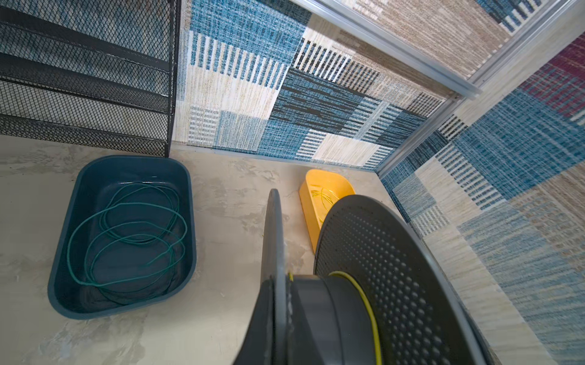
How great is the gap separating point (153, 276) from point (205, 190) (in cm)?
19.0

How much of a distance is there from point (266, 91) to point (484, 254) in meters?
0.743

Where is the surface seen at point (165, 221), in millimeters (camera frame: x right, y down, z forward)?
(-222, 83, 396)

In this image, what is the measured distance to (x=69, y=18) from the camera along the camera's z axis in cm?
32.9

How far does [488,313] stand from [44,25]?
3.746ft

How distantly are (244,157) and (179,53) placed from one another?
272 millimetres

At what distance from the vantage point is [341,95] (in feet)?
1.869

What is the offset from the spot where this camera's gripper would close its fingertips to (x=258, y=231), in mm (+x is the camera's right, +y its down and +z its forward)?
(-51, 68, 374)

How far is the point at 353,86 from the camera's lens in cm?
55.8

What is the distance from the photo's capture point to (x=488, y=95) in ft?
1.959

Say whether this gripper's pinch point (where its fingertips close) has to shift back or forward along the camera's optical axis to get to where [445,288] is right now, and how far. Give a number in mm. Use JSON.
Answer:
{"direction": "back", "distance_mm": 20}

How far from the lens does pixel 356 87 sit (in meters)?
0.563

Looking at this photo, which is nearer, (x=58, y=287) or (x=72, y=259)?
(x=58, y=287)

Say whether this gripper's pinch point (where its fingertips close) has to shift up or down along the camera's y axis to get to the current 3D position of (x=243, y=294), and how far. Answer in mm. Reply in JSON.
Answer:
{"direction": "down", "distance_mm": 154}

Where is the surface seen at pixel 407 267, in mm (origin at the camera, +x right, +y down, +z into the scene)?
(57, 39, 92)

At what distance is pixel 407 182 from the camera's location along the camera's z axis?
2.613 ft

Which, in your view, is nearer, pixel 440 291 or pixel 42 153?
pixel 440 291

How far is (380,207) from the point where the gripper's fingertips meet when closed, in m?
0.071

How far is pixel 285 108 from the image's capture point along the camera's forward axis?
558mm

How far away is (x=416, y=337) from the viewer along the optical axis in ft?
0.271

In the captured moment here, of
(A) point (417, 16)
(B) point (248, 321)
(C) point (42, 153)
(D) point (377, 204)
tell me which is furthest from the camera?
(A) point (417, 16)

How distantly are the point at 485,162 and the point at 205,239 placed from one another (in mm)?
784

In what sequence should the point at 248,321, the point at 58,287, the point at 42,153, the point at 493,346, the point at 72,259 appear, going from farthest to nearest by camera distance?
1. the point at 493,346
2. the point at 42,153
3. the point at 248,321
4. the point at 72,259
5. the point at 58,287

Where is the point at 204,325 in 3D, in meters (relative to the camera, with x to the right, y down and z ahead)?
(-0.122, 0.225, 0.329)

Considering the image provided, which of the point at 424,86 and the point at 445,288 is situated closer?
the point at 445,288

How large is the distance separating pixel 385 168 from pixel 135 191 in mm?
860

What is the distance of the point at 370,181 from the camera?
0.798m
